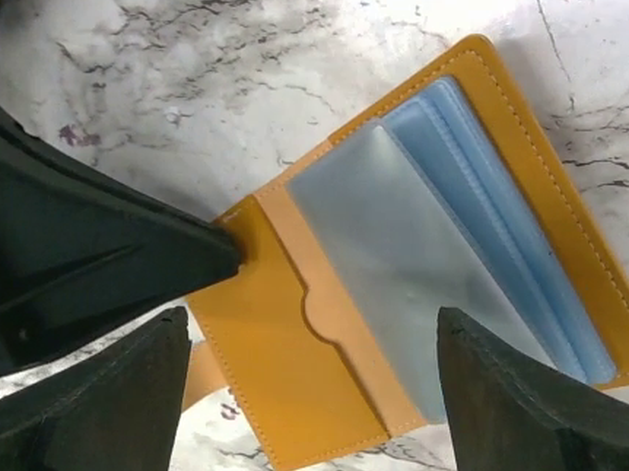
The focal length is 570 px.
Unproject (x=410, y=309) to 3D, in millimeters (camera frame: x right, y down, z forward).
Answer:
(31, 24, 181)

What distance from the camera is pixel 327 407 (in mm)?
215

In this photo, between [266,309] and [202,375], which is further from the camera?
[202,375]

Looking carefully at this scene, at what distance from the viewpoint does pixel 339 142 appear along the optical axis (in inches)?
7.19

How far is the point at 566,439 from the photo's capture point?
66mm

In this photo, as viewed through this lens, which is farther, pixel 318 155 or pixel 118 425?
pixel 318 155

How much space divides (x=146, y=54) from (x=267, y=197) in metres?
0.072

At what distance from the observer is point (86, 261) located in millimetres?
186

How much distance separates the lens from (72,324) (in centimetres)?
19.1

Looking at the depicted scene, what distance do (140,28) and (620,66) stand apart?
0.535 feet

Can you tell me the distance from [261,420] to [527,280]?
0.129 metres

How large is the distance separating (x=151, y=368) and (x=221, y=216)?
0.107 m

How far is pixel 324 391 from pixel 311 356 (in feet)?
0.047

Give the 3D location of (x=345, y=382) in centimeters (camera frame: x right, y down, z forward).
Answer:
(1.1, 5.4, 20.9)

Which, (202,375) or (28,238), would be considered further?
(202,375)

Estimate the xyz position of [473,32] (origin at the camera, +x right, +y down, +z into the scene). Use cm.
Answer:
(4.5, -5.7, 16.0)

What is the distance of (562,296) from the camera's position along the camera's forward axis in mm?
151

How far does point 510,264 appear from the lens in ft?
0.510

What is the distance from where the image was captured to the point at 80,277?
0.614 ft

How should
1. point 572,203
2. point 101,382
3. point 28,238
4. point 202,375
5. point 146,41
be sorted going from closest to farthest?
point 101,382 < point 572,203 < point 28,238 < point 146,41 < point 202,375

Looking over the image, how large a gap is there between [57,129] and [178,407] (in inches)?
6.40

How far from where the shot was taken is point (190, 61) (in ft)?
0.685

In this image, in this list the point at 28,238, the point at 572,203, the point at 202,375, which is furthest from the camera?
the point at 202,375
